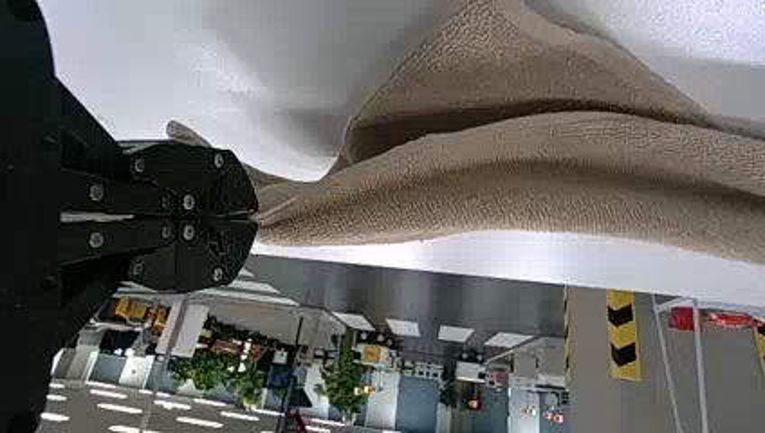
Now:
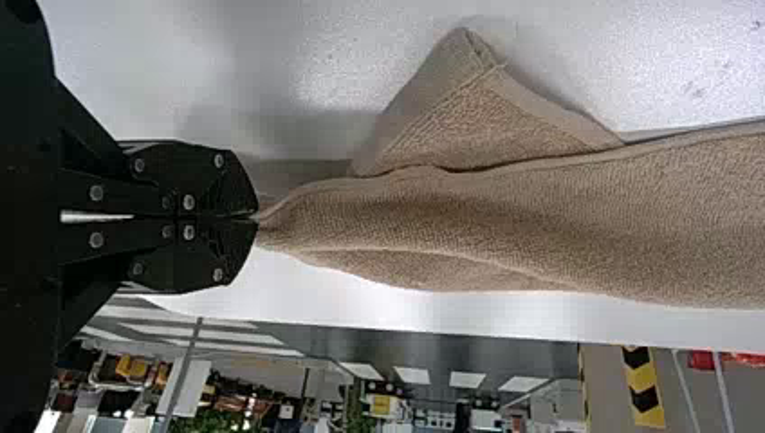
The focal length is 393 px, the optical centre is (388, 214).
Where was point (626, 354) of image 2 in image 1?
[611, 312]
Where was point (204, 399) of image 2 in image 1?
[202, 342]
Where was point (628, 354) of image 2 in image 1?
[613, 312]
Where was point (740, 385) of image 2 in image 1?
[714, 344]
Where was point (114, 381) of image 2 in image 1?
[114, 321]
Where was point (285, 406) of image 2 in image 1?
[280, 352]
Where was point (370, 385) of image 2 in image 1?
[362, 335]
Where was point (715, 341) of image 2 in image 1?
[703, 287]
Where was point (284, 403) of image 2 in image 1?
[278, 349]
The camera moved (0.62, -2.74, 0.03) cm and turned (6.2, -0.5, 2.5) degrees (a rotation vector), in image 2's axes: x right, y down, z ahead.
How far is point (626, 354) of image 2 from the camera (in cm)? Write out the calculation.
Same point in image 1: (611, 312)
Lens distortion: small
Without the rotation = (611, 312) rotated by (-6.2, 0.5, -2.5) degrees = (628, 349)
Shift in y = 349 − 354 = -5 px, too small to triangulate
Estimated depth ≈ 191.8 cm
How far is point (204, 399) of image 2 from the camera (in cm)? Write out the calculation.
Same point in image 1: (202, 342)
Lens distortion: small
Without the rotation = (202, 342) rotated by (-6.2, 0.5, -2.5) degrees = (205, 399)
Shift in x = 205 − 204 = 1 px, too small to triangulate
Estimated depth ≈ 832.7 cm
